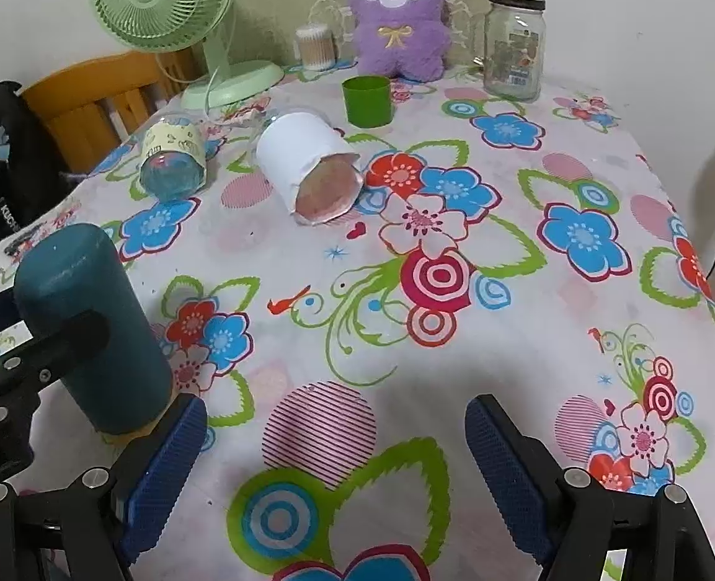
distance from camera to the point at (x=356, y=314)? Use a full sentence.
In this image, the depth of the point at (x=356, y=314) is roughly 0.231 m.
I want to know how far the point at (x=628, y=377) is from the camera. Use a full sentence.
The point at (x=628, y=377) sits 0.182 m from the camera.
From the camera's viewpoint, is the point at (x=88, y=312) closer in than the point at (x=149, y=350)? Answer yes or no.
yes
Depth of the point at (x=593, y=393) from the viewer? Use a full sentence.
From where the picture was taken, the point at (x=593, y=393) is about 0.180 m away.
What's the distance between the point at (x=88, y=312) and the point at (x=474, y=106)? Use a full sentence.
A straight line from the point at (x=88, y=312) to the point at (x=474, y=106) would be 0.444 m long.
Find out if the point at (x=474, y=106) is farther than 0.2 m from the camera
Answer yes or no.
yes
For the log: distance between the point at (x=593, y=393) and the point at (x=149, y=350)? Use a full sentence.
The direct distance between the point at (x=593, y=393) and the point at (x=149, y=350) works out to 0.237 m.
